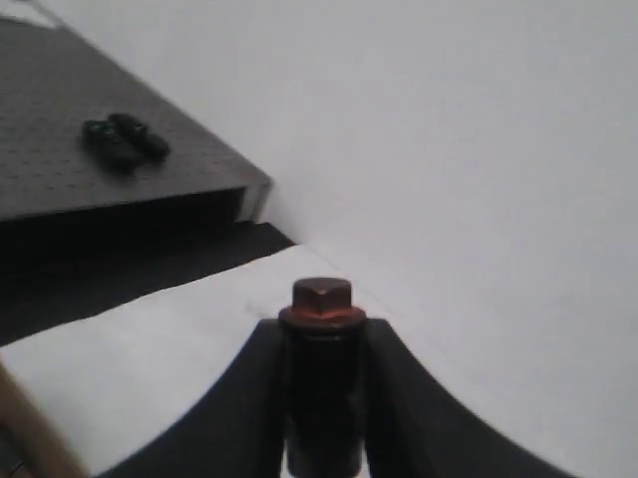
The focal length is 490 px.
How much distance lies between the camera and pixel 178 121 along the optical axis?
84.5cm

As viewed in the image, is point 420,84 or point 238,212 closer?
point 420,84

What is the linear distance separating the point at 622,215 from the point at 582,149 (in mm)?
79

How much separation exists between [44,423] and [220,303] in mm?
260

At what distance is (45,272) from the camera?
515 millimetres

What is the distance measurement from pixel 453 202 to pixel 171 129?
466 millimetres

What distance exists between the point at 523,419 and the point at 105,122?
680 millimetres

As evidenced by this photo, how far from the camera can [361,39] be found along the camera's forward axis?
65.2 cm

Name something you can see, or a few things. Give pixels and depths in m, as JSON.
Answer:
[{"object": "black sleeve", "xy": [321, 399], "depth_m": 0.106}]

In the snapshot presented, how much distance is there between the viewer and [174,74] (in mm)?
869

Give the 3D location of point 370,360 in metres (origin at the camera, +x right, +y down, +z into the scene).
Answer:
(0.010, 0.028, 0.098)

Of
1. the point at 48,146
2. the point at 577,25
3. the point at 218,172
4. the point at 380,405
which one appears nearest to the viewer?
the point at 380,405

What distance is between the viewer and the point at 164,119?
83.1cm

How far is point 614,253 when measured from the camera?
0.53 metres

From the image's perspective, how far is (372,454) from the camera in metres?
0.10

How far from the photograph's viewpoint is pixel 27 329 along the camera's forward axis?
17.63 inches

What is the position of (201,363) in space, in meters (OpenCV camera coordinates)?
(-0.118, 0.146, 0.494)

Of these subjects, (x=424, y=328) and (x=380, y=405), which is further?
(x=424, y=328)
